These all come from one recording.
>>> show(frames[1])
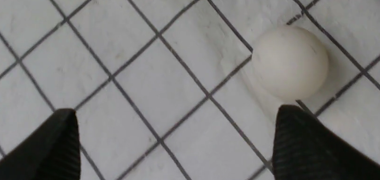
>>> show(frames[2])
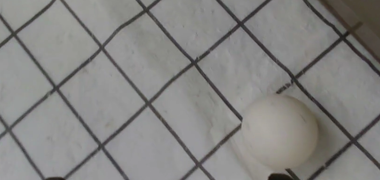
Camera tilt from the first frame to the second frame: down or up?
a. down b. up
b. up
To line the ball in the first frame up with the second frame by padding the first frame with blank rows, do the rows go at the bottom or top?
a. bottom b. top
b. top
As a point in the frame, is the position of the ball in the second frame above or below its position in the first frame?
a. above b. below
b. below
